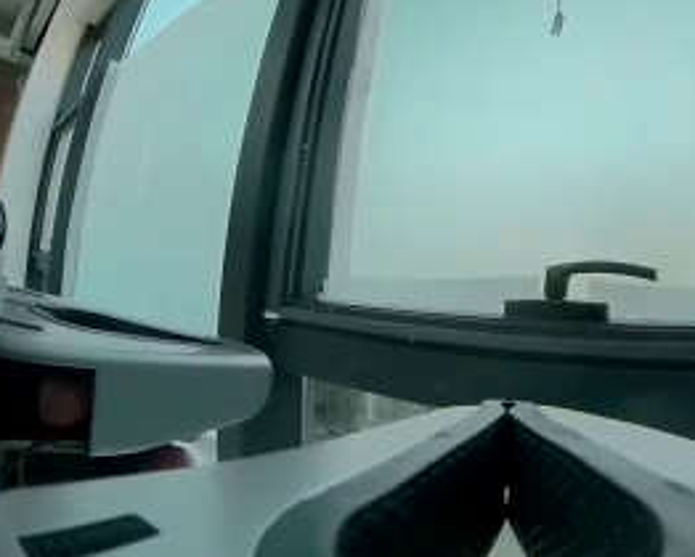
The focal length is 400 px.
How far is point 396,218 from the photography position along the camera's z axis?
1.917 ft

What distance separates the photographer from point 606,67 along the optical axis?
1.236 feet

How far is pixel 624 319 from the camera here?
0.355 meters

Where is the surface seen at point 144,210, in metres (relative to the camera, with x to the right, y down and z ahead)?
(-0.622, -0.184, 1.253)

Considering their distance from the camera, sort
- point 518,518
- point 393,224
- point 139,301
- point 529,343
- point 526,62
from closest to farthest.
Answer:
point 518,518 < point 529,343 < point 526,62 < point 393,224 < point 139,301

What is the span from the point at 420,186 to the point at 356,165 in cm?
13.7

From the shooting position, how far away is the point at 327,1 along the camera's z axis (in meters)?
0.632

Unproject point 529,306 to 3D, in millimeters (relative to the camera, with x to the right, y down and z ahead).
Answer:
(192, 35, 407)

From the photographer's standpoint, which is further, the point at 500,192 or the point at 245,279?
the point at 245,279

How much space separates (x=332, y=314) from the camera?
0.559 m

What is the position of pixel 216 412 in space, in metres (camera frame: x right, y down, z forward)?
(-0.048, 0.047, 0.151)

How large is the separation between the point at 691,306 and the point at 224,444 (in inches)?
27.05

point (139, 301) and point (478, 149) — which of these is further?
point (139, 301)

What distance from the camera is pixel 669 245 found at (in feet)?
1.079

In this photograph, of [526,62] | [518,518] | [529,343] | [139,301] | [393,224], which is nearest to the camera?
[518,518]

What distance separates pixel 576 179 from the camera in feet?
1.324

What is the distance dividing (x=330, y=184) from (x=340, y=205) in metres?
0.039

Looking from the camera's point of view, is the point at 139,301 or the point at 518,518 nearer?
the point at 518,518

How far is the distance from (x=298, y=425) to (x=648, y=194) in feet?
2.104

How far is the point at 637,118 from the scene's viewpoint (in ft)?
1.152

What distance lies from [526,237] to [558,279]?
77 millimetres

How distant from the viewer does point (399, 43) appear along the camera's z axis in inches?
24.11

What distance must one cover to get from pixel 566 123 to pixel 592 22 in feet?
0.513
